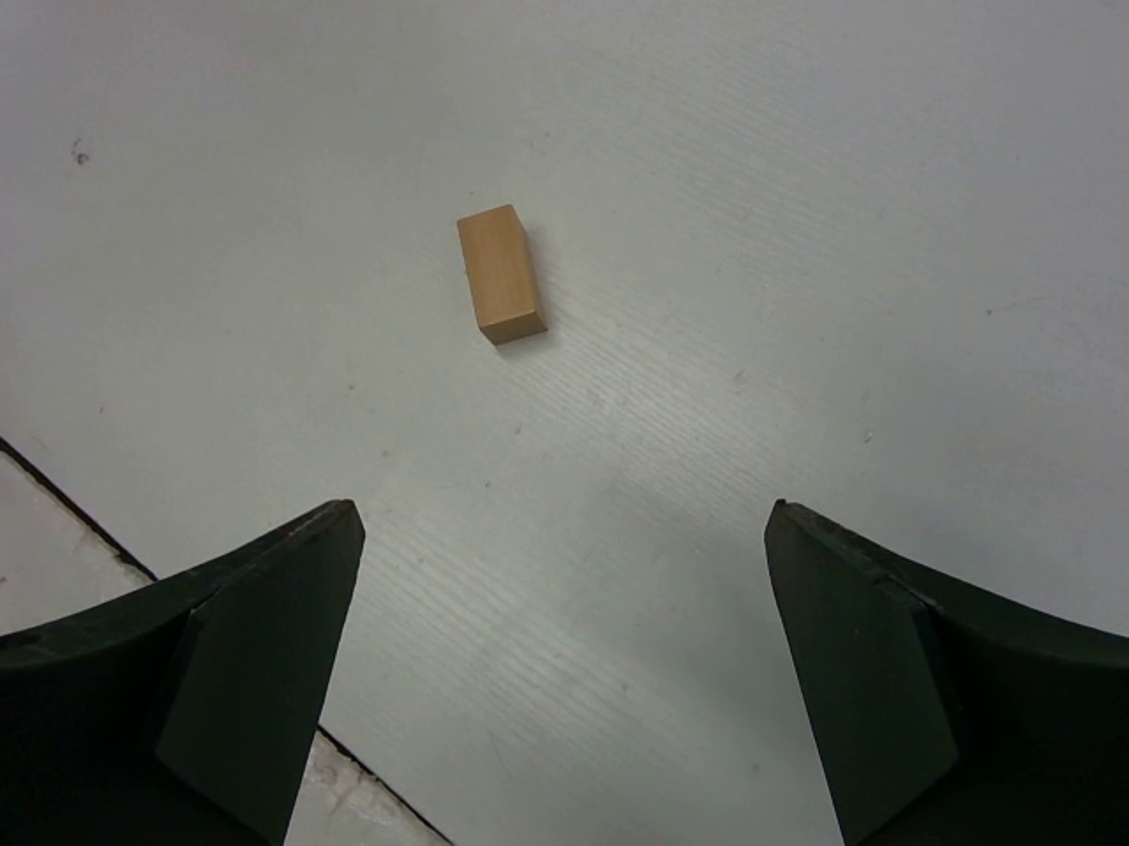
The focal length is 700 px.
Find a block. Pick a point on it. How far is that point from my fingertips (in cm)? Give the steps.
Where the fingertips would meet: at (558, 517), depth ≈ 14.9 cm
Block: at (496, 251), depth ≈ 28.4 cm
Ahead = object depth − fingertip depth = 28.4 − 14.9 = 13.5 cm
Right of the fingertips ≈ -2.5 cm
Down from the fingertips ≈ -9.0 cm
Total distance = √(ahead² + right² + down²) = √(13.5² + (-2.5)² + (-9.0)²) = 16.4 cm
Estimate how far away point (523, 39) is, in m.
0.330
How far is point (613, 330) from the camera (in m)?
0.293
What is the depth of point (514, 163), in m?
0.318
